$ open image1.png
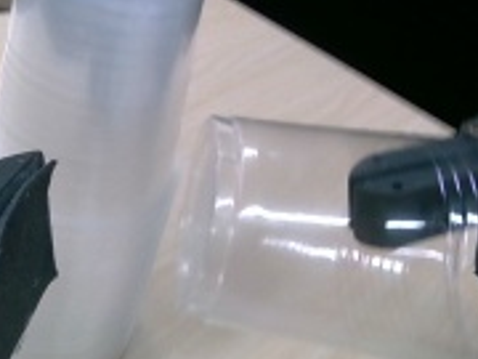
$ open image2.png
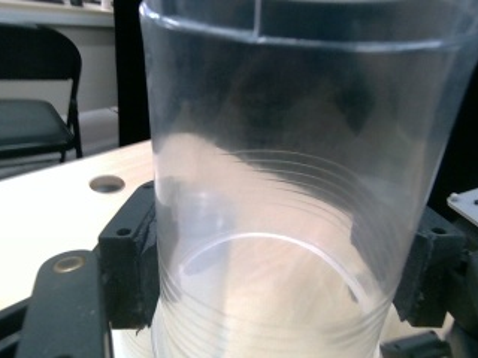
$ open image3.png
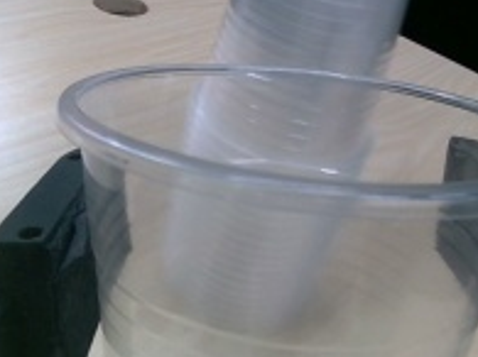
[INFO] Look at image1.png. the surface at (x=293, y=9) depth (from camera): 105.6 centimetres
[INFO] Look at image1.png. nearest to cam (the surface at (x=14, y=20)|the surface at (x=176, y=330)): The surface at (x=14, y=20)
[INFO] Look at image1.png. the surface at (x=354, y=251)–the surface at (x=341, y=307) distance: 1.7 centimetres
